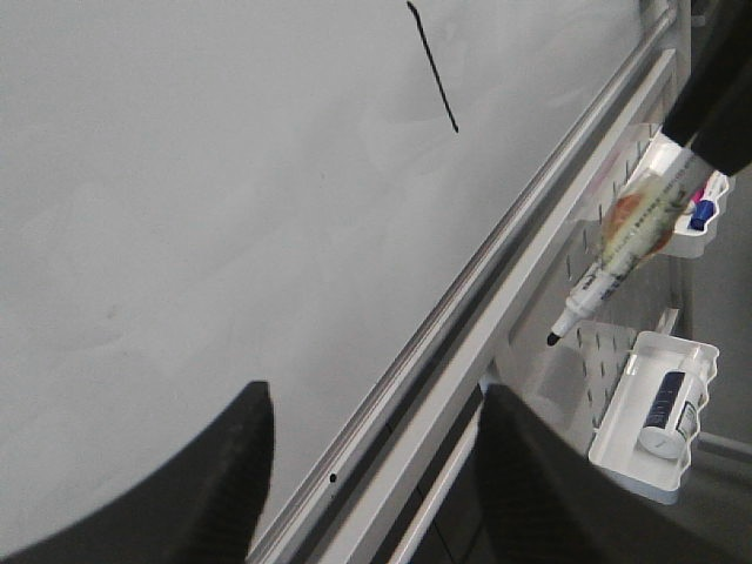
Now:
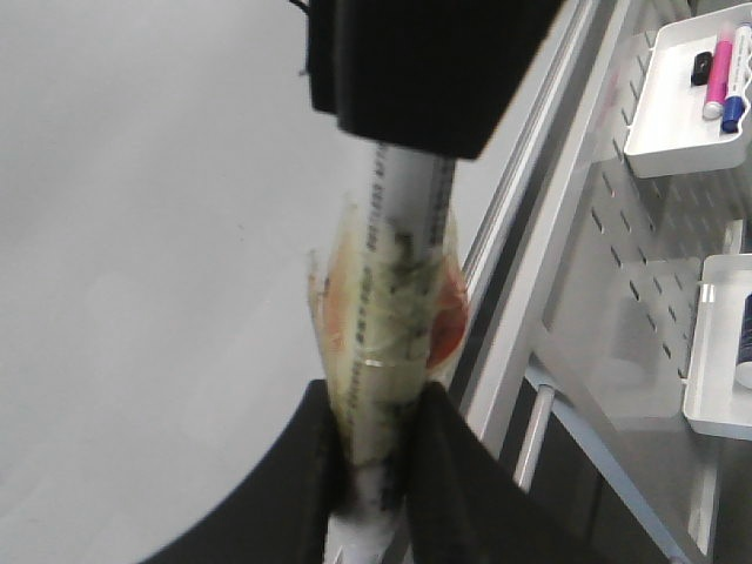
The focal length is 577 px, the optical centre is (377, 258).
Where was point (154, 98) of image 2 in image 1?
[296, 57]
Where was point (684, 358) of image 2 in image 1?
[600, 412]
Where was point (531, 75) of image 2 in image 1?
[554, 130]
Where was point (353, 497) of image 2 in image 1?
moved
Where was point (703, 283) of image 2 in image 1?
[632, 353]
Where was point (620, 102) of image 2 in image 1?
[614, 176]
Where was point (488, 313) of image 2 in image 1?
[469, 314]
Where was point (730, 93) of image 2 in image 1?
[705, 196]
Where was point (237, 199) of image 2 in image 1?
[327, 156]
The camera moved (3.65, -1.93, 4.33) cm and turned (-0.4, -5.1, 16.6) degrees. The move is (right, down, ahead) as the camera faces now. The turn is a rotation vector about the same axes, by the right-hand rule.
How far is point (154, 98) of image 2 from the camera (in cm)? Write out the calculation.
In image 1: (296, 57)
Lens distortion: small
Corrected for the turn = (296, 57) rotated by (0.4, 5.1, -16.6) degrees = (293, 79)
Shift in x = 293 − 154 = 139 px
Pixels from centre = 293 − 377 = -84 px
Depth = (focal length × move right − pixels from centre × move ahead) ÷ shift = (577 × 3.65 − (-84) × 4.33) ÷ 139 = (2106.05 − (-363.72)) ÷ 139 = 2469.77 ÷ 139 = 17.8 cm
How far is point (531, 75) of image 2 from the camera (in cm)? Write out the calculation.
In image 1: (554, 130)
Lens distortion: small
Corrected for the turn = (554, 130) rotated by (0.4, 5.1, -16.6) degrees = (565, 68)
Shift in x = 565 − 531 = 34 px
Pixels from centre = 565 − 377 = 188 px
Depth = (focal length × move right − pixels from centre × move ahead) ÷ shift = (577 × 3.65 − 188 × 4.33) ÷ 34 = (2106.05 − 814.04) ÷ 34 = 1292.01 ÷ 34 = 38.0 cm
